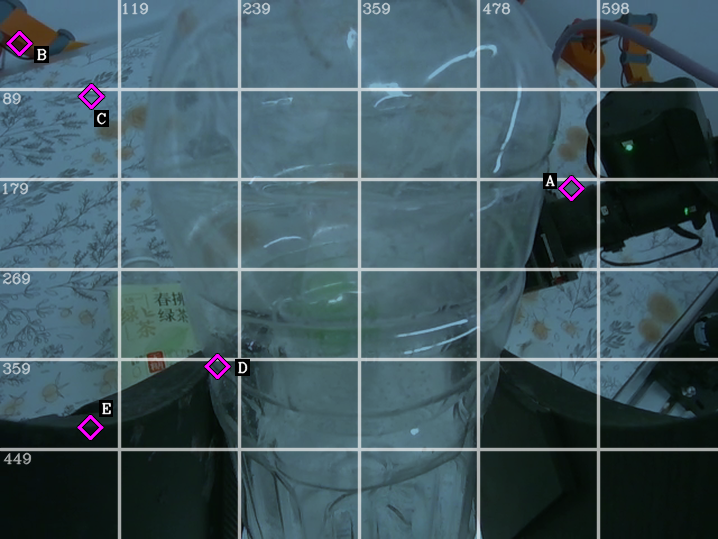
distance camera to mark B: 0.531 metres
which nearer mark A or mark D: mark D
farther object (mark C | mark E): mark C
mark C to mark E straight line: 0.586 metres
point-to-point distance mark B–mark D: 0.644 metres
